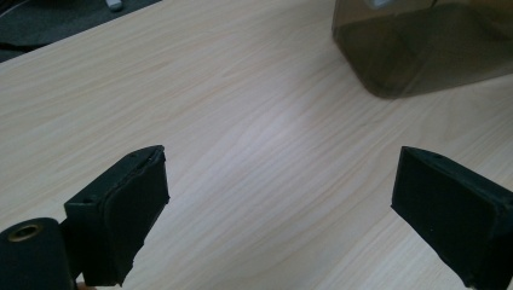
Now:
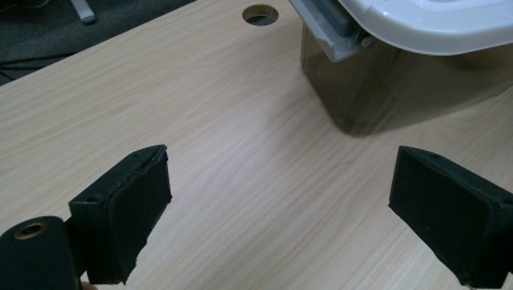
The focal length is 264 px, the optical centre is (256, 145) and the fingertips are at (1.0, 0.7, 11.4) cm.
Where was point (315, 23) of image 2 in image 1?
out of view
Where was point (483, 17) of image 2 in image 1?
out of view
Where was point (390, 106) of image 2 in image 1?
[416, 71]
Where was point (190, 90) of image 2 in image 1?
[224, 52]
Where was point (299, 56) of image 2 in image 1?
[330, 25]
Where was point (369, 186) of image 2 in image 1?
[397, 143]
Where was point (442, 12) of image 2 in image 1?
out of view
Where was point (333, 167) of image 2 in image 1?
[362, 124]
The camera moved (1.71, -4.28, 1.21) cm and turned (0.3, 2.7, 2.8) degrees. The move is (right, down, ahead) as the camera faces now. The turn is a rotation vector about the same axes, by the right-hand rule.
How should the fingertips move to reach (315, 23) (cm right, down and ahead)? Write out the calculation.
Match in image 1: out of view, so can't triangulate
Depth ~ 18.2 cm
Right of the camera = (x - centre x) * depth / focal length = (315 - 256) * 18.2 / 264 = 4.1 cm
Down from the camera = (y - centre y) * depth / focal length = (23 - 145) * 18.2 / 264 = -8.4 cm
Offset = (right, down, depth) - fingertips = (4.1, -8.4, 18.2) - (1.0, 0.7, 11.4) = (3.1, -9.1, 6.8) cm
Between the fingers? no
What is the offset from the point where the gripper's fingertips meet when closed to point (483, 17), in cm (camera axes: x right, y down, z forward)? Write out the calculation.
Match in image 1: out of view, so can't triangulate
Depth ~ 15.1 cm
Right of the camera = (x - centre x) * depth / focal length = (483 - 256) * 15.1 / 264 = 13.0 cm
Down from the camera = (y - centre y) * depth / focal length = (17 - 145) * 15.1 / 264 = -7.3 cm
Offset = (right, down, depth) - fingertips = (13.0, -7.3, 15.1) - (1.0, 0.7, 11.4) = (12.0, -8.0, 3.7) cm
Between the fingers? no
